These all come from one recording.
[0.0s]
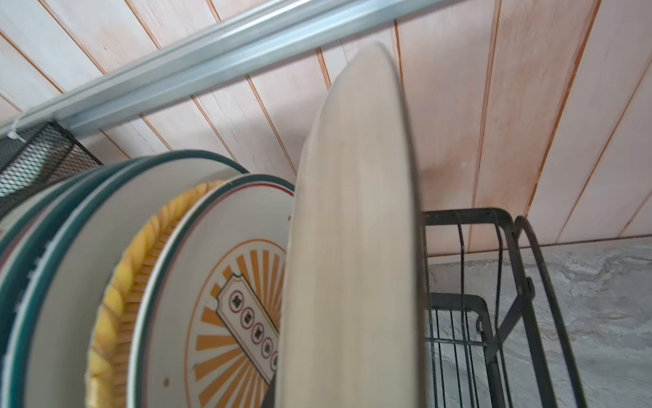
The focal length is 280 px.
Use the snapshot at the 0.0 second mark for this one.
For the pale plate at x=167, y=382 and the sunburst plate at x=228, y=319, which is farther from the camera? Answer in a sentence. The farther one is the sunburst plate.
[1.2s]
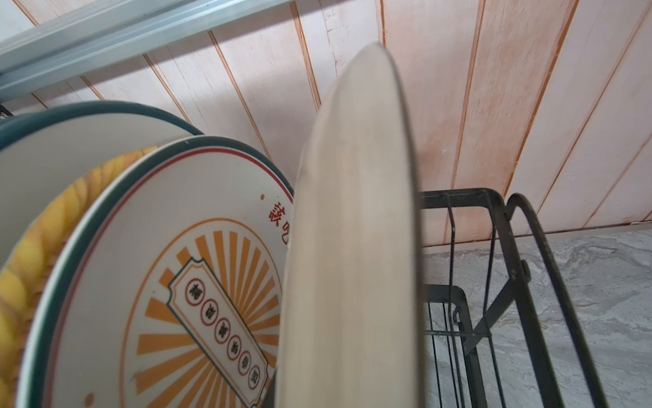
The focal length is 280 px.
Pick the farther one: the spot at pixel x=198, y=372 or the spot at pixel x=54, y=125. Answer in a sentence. The spot at pixel x=198, y=372 is the more distant one.
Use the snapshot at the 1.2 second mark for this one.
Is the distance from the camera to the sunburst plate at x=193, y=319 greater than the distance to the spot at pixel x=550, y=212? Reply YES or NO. NO
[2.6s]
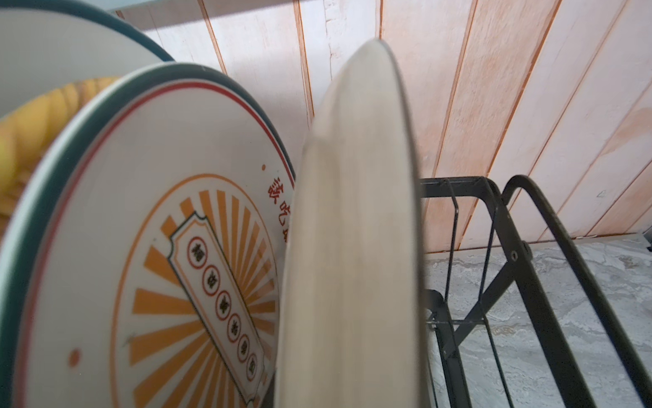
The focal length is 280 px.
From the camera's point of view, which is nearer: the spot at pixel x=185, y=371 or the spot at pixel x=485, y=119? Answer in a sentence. The spot at pixel x=185, y=371 is closer to the camera.
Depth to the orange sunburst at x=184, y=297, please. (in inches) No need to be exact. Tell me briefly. Somewhere near 4 inches.
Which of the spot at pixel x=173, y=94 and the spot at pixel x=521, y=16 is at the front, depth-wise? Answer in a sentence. The spot at pixel x=173, y=94 is nearer the lens.
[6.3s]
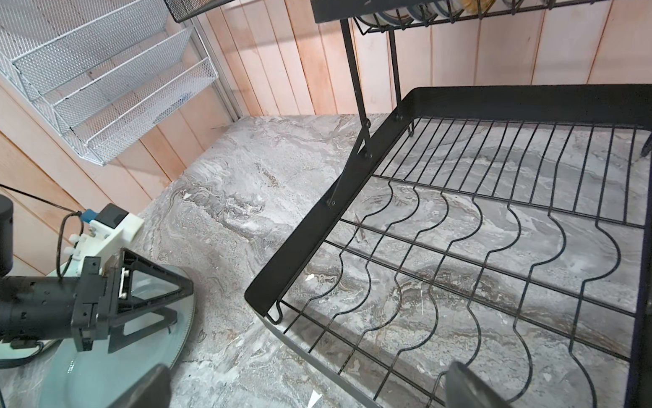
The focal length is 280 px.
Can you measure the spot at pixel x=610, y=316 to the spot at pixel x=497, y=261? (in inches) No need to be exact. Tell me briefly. 3 inches or so.
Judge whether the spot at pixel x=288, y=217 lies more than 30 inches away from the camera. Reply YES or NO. NO
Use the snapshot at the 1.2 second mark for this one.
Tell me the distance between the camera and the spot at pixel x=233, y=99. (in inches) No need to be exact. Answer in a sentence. It's roughly 11 inches from the lens.
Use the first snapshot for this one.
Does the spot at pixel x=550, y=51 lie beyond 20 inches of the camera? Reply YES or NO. NO
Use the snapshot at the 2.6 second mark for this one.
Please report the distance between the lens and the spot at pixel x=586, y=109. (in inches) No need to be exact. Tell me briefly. 12 inches from the camera.
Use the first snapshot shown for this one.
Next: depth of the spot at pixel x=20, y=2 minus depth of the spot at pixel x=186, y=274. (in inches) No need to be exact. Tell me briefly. Approximately 4 inches.
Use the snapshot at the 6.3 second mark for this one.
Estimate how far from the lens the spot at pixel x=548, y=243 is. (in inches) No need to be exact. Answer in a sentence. The depth is 12 inches.
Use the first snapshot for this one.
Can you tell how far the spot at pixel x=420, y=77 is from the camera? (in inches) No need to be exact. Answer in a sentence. Its depth is about 11 inches.
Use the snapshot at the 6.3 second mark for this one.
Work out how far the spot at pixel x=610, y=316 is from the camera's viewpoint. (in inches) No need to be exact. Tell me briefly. About 9 inches.
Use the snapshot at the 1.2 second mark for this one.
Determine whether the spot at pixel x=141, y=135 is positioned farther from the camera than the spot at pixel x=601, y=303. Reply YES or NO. NO
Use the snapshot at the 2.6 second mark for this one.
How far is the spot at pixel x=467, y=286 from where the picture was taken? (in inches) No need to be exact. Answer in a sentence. The depth is 16 inches.
